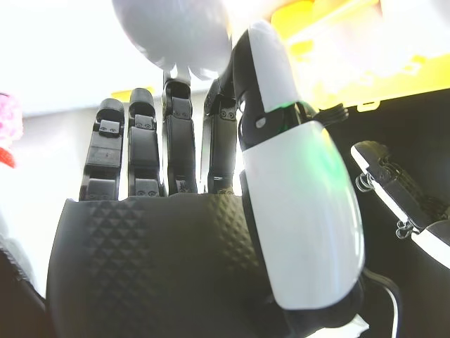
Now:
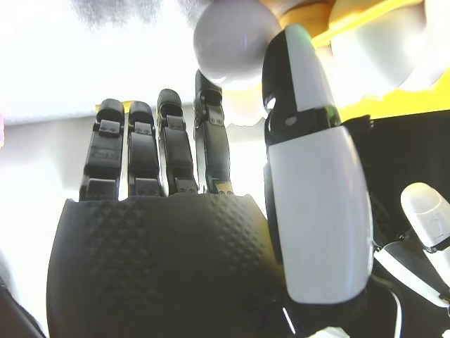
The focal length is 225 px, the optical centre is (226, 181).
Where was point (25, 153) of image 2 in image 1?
[43, 144]
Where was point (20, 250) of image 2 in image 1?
[41, 240]
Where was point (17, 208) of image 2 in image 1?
[37, 199]
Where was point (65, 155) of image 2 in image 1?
[82, 144]
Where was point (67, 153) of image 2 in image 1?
[84, 142]
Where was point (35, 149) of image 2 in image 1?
[52, 139]
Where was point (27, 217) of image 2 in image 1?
[47, 208]
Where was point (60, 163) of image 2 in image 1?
[76, 153]
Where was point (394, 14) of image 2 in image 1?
out of view
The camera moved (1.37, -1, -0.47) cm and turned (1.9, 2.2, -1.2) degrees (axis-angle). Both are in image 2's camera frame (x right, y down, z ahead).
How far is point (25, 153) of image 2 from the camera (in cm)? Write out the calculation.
Match in image 1: (43, 144)
Lens distortion: too large to triangulate
Depth ≈ 32.2 cm
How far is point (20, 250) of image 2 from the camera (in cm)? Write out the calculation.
Match in image 1: (41, 240)
Lens distortion: too large to triangulate
Depth ≈ 35.2 cm
